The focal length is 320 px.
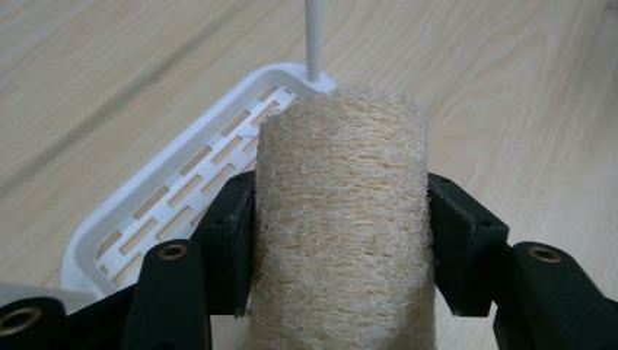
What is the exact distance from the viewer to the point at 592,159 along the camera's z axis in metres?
0.180

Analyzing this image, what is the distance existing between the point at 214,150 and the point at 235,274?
0.121 metres

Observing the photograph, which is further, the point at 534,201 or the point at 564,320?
the point at 534,201

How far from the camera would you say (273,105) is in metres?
0.192

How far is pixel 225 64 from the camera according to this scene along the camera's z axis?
20.7cm

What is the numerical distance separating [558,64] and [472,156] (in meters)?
0.101

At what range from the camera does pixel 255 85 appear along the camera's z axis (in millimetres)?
188

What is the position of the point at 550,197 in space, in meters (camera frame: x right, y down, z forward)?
(0.132, 0.013, 0.170)

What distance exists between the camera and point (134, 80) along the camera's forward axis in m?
0.202

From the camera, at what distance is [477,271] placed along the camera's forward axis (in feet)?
0.227

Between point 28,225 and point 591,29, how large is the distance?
1.228ft

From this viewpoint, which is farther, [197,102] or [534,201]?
[197,102]

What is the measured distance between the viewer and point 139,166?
0.580 feet

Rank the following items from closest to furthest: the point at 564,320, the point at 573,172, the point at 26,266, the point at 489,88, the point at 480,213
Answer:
1. the point at 564,320
2. the point at 480,213
3. the point at 26,266
4. the point at 573,172
5. the point at 489,88

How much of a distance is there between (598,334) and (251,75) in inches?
7.05

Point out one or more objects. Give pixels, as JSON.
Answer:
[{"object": "loofah roll", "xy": [343, 219]}]

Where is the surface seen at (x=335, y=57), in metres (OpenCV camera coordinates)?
(0.019, -0.078, 0.211)

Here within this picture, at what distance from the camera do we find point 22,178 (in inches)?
6.82
